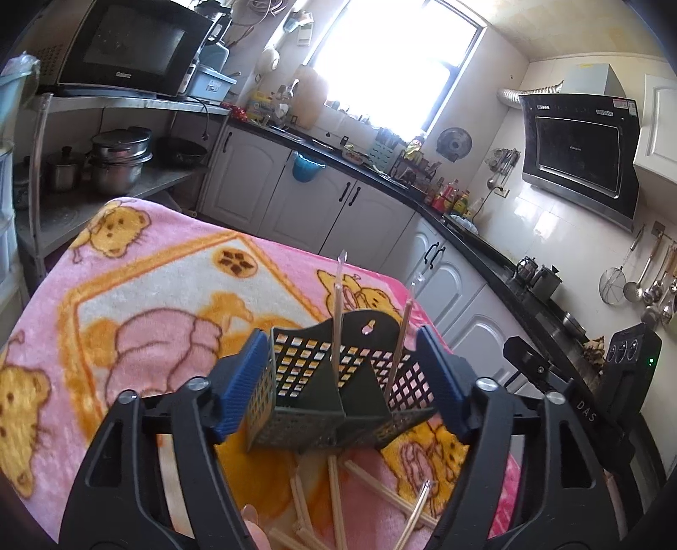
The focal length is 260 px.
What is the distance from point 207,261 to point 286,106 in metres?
1.500

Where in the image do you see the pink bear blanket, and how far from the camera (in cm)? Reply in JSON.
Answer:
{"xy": [169, 275], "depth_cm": 34.7}

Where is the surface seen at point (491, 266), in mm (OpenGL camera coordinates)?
(594, 12, -888)

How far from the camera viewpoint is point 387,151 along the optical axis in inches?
72.52

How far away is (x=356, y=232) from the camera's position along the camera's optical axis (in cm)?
158.4

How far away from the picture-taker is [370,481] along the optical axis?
0.732 ft

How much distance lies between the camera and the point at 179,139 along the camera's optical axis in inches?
45.73

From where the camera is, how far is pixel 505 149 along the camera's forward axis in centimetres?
160.2

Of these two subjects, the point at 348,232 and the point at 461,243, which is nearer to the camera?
the point at 461,243

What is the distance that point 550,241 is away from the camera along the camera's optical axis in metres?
1.072

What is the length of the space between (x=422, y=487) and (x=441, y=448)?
0.083m

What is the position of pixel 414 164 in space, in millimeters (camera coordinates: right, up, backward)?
(586, 804, -1818)

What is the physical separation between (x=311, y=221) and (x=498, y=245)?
121.4 centimetres

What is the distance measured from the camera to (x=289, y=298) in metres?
0.453

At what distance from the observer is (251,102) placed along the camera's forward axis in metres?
1.529

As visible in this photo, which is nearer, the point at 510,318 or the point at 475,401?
the point at 475,401

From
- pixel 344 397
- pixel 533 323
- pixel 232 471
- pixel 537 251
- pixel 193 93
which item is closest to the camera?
pixel 232 471

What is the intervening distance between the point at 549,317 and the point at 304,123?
1.903 m

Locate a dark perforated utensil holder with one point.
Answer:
(339, 394)
